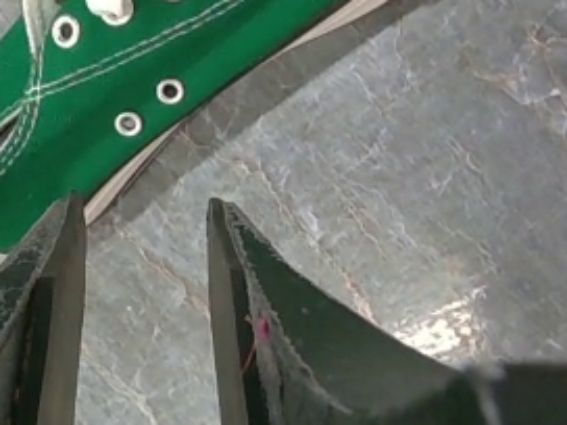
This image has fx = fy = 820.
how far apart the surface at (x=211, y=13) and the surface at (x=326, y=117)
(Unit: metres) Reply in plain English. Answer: In the real scene, the surface at (x=211, y=13) and the surface at (x=326, y=117) are separated by 0.061 metres, point to point.
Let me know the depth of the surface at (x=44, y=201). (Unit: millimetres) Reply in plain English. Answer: The surface at (x=44, y=201) appears at a camera distance of 262 millimetres.
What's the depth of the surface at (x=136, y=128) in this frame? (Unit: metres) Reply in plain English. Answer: From the viewpoint of this photo, the surface at (x=136, y=128) is 0.249 metres away.
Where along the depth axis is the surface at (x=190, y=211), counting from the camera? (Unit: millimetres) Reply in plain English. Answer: The surface at (x=190, y=211) lies at roughly 289 millimetres from the camera.
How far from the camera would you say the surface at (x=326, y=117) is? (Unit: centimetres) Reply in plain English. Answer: The distance between the lens and the surface at (x=326, y=117) is 26.8 centimetres.
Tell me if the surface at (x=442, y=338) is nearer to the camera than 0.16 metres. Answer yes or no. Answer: no
